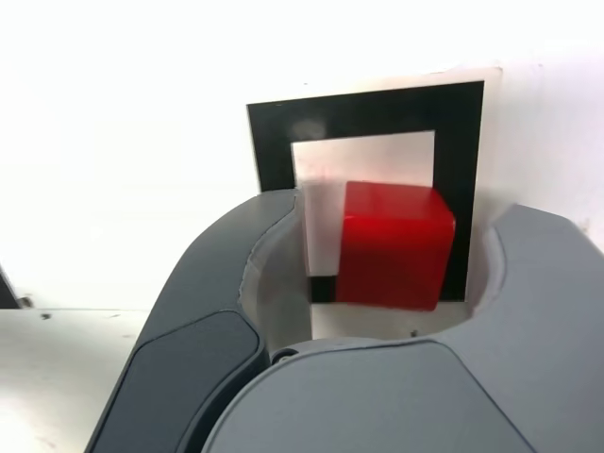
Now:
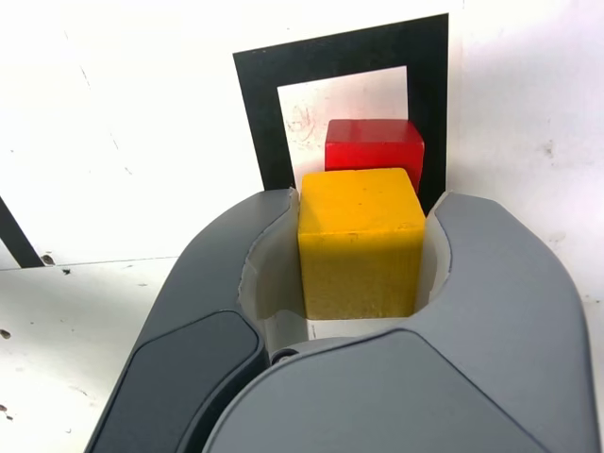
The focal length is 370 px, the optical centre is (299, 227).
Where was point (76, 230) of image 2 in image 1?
[60, 274]
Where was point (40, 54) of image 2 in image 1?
[37, 90]
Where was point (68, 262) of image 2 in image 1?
[49, 306]
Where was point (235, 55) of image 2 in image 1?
[249, 106]
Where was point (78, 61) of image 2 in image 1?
[78, 101]
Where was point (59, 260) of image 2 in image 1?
[41, 304]
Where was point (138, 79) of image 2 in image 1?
[141, 124]
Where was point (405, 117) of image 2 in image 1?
[429, 184]
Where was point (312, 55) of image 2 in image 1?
[333, 112]
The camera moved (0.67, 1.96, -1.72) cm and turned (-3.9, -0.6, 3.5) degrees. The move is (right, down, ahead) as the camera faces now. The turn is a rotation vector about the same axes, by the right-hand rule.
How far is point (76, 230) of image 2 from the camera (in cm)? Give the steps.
Match in image 1: (60, 274)
Lens distortion: small
With the camera's turn undone = (60, 274) rotated by (3.9, 0.6, -3.5) degrees = (70, 263)
Shift in y = 263 − 230 = 33 px
Pixels from centre = 263 − 227 = 36 px
Depth = (focal length × move down − pixels from centre × move ahead) ÷ shift = (370 × 1.96 − 36 × (-1.72)) ÷ 33 = (725.2 − (-61.92)) ÷ 33 = 787.12 ÷ 33 = 23.9 cm
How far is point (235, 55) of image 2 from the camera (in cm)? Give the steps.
Match in image 1: (249, 106)
Lens distortion: small
With the camera's turn undone = (249, 106) rotated by (3.9, 0.6, -3.5) degrees = (244, 81)
Shift in y = 81 − 55 = 26 px
Pixels from centre = 81 − 227 = -146 px
Depth = (focal length × move down − pixels from centre × move ahead) ÷ shift = (370 × 1.96 − (-146) × (-1.72)) ÷ 26 = (725.2 − 251.12) ÷ 26 = 474.08 ÷ 26 = 18.2 cm
